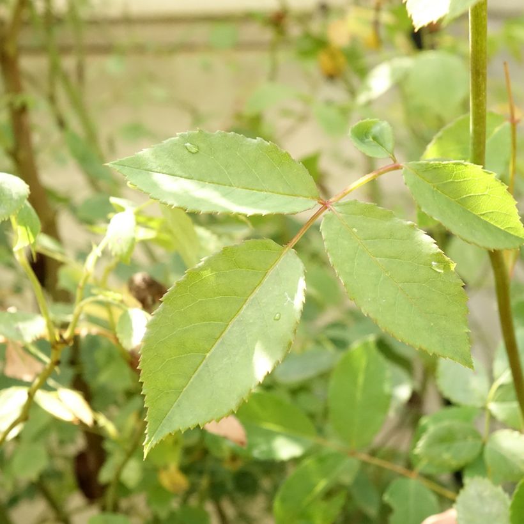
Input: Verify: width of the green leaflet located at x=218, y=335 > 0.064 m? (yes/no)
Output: No
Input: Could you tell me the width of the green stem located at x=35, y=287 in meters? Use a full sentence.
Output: The green stem located at x=35, y=287 is approximately 0.002 m in width.
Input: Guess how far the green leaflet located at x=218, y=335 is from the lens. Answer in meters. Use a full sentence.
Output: The distance between the camera and the green leaflet located at x=218, y=335 comes out to 0.200 m.
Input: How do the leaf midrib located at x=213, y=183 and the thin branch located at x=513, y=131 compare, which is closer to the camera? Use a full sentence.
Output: Depth-wise, of the leaf midrib located at x=213, y=183 and the thin branch located at x=513, y=131, the nearer is the leaf midrib.
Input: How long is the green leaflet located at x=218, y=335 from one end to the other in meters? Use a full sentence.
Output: At its longest, the green leaflet located at x=218, y=335 measures roughly 0.050 m.
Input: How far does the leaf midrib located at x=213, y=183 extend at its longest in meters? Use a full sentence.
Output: The object referred to as the leaf midrib located at x=213, y=183 is roughly 0.044 m long.
